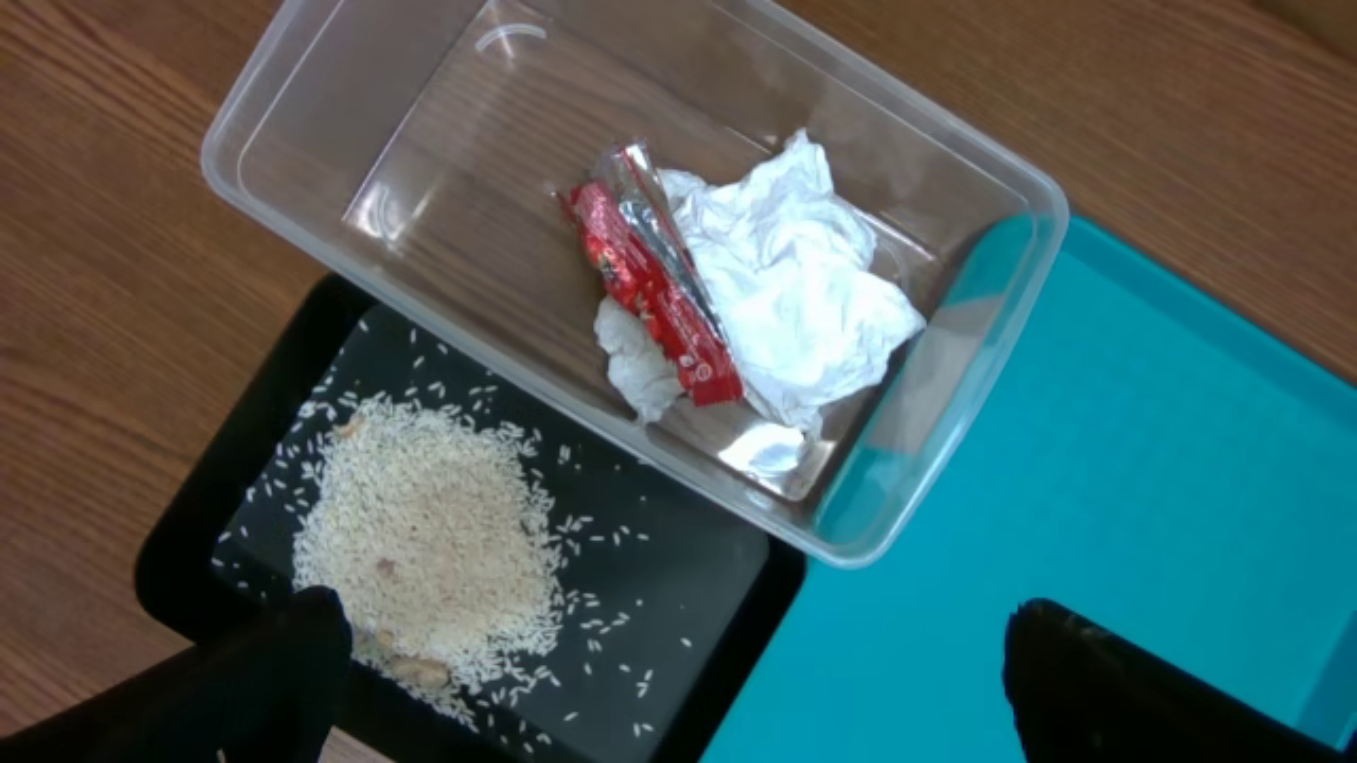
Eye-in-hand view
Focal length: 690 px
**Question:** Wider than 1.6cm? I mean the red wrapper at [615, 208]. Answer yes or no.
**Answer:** Yes

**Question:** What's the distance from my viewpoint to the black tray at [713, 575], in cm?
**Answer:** 36.2cm

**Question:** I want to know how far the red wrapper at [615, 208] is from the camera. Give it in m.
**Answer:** 0.322m

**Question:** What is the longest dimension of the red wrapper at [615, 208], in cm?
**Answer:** 12.3cm

